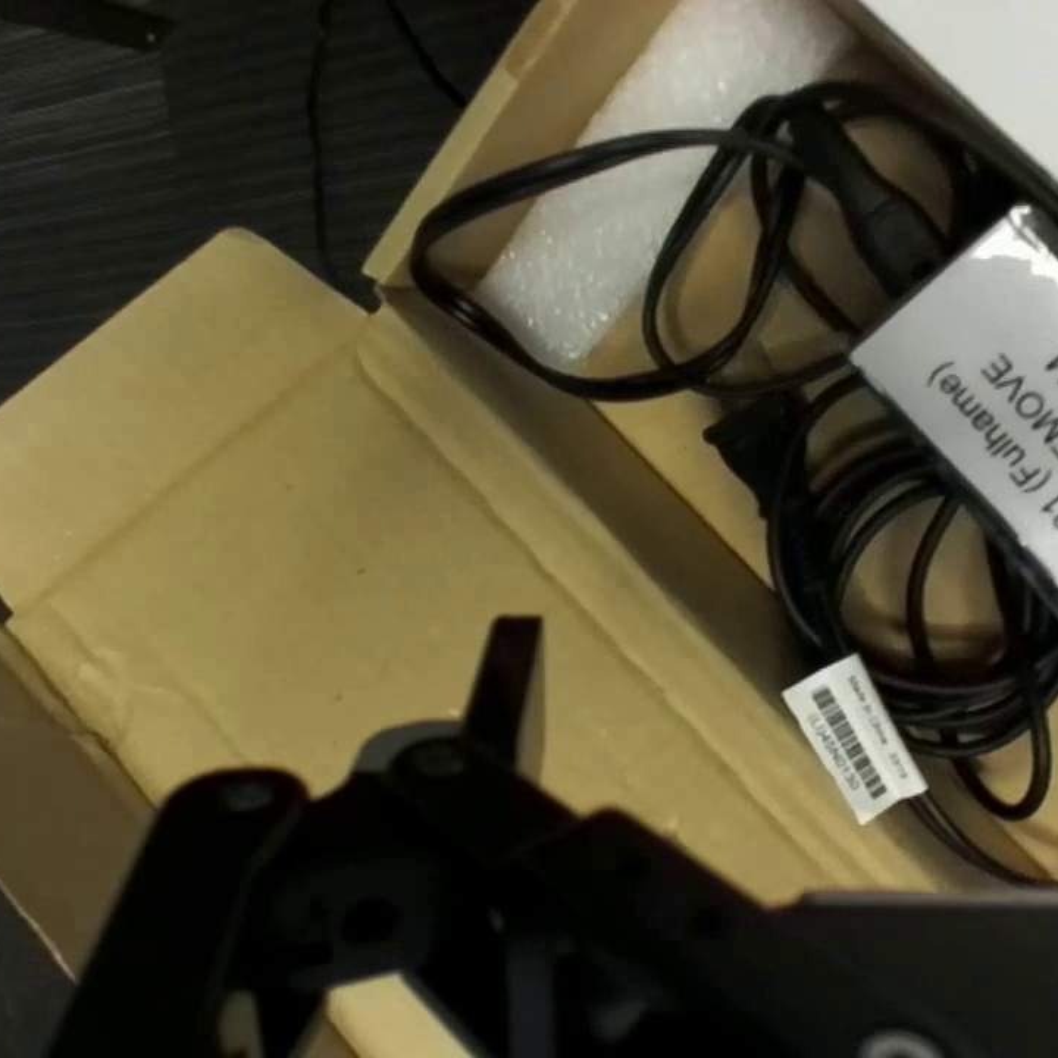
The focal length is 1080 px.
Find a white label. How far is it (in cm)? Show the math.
Position in the image: (833, 703)
Opposite edges: (817, 671), (893, 804)
Size in pixels = √((893 - 817)² + (804 - 671)²) = 153 px
True size ≈ 3.2 cm
Depth = focal length · true size / size in pixels = 1080 · 3.2 / 153 = 22.6 cm
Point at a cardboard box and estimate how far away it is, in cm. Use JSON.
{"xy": [181, 585], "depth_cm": 27.3}
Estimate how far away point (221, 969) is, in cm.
8.5
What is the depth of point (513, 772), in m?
0.115
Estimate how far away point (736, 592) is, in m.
0.268
